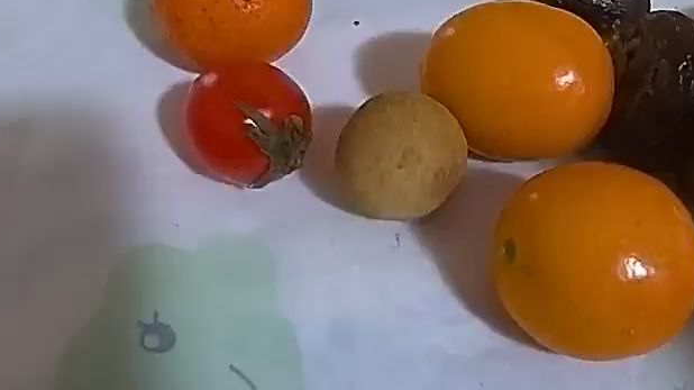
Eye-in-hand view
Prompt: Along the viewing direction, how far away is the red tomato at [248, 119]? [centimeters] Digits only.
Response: 13.4

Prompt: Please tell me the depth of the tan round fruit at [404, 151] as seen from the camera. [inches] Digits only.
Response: 5.1

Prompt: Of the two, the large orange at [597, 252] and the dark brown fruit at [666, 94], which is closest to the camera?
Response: large orange

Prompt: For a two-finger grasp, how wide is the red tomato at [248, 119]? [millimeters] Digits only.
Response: 25

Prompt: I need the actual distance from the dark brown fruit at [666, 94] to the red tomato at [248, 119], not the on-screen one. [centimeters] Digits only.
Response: 9.2

